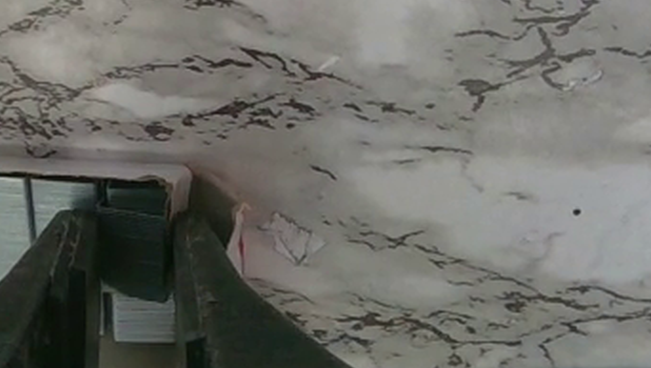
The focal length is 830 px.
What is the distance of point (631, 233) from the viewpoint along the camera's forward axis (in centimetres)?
15.5

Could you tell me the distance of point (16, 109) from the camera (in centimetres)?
14.3

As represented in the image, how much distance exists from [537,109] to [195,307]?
7.3cm

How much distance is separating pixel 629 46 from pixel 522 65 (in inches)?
0.62

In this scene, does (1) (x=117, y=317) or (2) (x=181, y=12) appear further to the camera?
(1) (x=117, y=317)

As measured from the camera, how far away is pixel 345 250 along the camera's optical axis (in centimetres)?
15.7

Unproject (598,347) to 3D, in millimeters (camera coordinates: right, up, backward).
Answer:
(49, -30, -167)

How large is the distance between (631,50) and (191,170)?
74 millimetres

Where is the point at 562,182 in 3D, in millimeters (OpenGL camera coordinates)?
(39, 1, -150)

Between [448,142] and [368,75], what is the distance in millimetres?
18

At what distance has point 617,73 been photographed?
140 millimetres

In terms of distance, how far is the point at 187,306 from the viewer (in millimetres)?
101

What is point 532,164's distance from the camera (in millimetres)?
149

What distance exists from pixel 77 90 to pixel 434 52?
6.1cm

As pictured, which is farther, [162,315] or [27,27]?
[162,315]

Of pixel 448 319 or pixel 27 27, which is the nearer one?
pixel 27 27

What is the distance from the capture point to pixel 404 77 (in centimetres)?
14.0

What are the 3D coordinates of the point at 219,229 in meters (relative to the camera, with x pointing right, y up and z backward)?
(-0.020, -0.008, -0.155)

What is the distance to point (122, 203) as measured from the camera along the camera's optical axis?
145 mm

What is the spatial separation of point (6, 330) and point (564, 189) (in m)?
0.10

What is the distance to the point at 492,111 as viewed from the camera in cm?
14.3
